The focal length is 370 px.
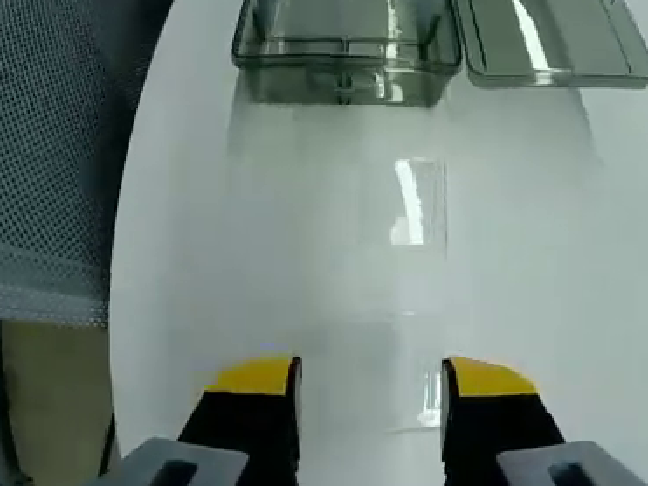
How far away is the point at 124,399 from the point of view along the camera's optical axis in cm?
17.9

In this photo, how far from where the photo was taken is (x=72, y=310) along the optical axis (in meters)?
0.173

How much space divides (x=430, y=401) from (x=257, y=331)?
9.7 cm

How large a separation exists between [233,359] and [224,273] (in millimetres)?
45

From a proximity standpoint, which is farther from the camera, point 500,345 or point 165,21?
point 165,21

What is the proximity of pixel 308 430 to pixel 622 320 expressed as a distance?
20.3cm

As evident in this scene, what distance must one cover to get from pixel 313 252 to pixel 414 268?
0.175 ft

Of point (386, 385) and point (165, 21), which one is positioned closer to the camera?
point (386, 385)

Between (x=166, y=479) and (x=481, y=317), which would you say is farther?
(x=481, y=317)

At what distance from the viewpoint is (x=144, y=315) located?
0.616 feet

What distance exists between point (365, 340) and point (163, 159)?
0.154 m

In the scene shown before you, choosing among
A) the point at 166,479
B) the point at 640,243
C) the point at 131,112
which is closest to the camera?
the point at 166,479

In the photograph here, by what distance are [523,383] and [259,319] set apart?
13.4cm

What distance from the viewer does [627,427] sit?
0.536ft

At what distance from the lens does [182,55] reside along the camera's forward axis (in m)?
0.216

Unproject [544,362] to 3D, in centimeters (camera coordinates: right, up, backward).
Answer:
(12.3, -7.3, -17.6)

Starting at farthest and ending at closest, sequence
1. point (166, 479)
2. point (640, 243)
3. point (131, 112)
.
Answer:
point (131, 112) > point (640, 243) > point (166, 479)

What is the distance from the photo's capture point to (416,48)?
209 mm

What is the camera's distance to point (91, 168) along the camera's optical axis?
21.2 centimetres

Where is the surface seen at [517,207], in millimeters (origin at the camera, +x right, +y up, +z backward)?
(112, 19, -192)

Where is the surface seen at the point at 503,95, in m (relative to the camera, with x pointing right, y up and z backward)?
(0.116, 0.094, -0.204)

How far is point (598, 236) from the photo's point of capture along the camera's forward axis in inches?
7.35

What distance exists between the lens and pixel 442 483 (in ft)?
0.548
